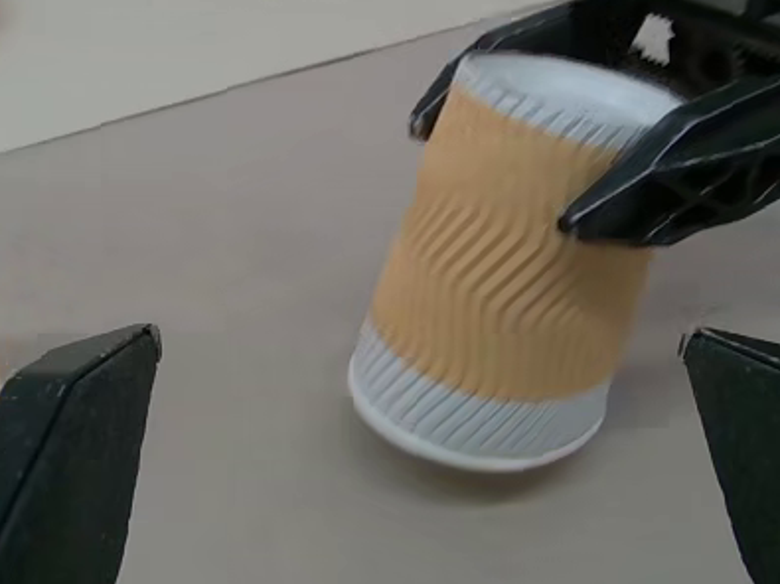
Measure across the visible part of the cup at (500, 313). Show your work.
Actual span ≈ 10.5 cm
Opposite edges: (454, 465), (577, 64)
Apparent span = √((577 - 454)² + (465 - 64)²) = 419 px
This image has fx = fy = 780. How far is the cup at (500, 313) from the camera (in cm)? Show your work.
Depth = focal length · actual span / apparent span = 780 · 10.5 / 419 = 19.5 cm
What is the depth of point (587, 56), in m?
0.22
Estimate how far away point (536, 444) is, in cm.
20.5
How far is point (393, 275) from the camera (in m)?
0.21
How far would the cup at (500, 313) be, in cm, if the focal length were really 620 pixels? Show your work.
Depth = focal length · actual span / apparent span = 620 · 10.5 / 419 = 15.5 cm
